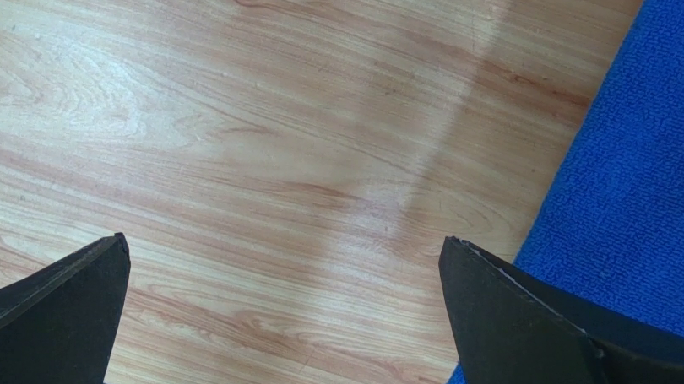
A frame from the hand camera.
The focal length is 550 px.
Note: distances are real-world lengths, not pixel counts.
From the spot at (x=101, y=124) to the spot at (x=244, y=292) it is 12.8 centimeters.
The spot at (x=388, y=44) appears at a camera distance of 29.0 centimeters.
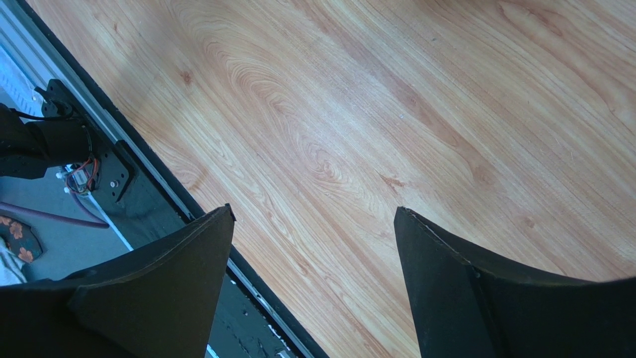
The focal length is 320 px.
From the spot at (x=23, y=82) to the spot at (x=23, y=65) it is 2.6 centimeters.
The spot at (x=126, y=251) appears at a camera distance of 49.1 centimeters.
